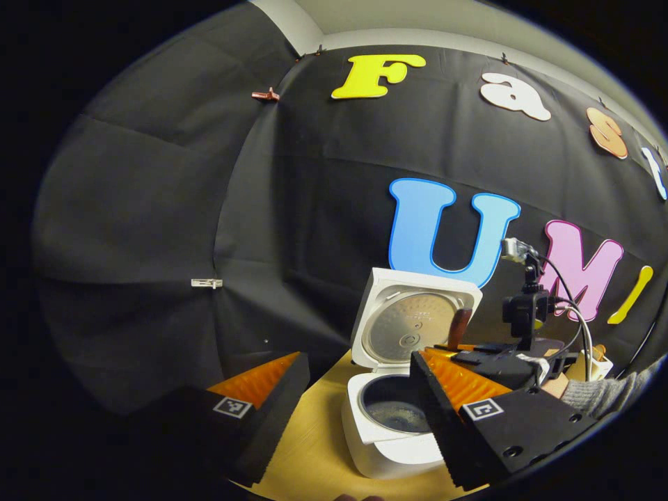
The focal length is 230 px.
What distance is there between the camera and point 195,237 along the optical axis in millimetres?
530

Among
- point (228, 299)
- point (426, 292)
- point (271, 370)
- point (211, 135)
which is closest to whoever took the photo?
point (271, 370)

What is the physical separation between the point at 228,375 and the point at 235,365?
5.7 centimetres

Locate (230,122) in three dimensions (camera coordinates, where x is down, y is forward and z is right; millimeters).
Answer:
(-428, 511, -324)

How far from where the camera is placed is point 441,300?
362 millimetres

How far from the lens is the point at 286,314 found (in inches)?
27.58

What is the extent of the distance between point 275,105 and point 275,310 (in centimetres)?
79.4

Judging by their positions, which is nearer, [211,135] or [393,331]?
[393,331]

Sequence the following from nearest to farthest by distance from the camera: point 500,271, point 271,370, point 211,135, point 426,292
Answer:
point 271,370
point 426,292
point 500,271
point 211,135

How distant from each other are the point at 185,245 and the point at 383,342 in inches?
21.74

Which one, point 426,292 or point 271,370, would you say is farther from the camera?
point 426,292

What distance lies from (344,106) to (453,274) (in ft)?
2.017

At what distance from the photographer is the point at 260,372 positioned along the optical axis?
108mm

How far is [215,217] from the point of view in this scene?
574 millimetres

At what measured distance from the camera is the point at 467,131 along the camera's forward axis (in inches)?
16.06

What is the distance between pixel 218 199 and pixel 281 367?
1.969ft

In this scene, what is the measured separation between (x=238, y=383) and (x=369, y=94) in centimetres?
73.2

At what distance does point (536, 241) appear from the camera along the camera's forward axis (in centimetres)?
38.1

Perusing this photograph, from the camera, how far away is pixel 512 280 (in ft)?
1.391

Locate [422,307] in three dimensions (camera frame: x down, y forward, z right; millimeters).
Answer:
(116, 365, 156)

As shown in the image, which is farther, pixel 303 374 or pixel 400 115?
pixel 400 115

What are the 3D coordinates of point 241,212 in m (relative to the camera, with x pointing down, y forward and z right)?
(-0.129, 0.626, -0.284)

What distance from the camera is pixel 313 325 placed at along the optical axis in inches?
27.48
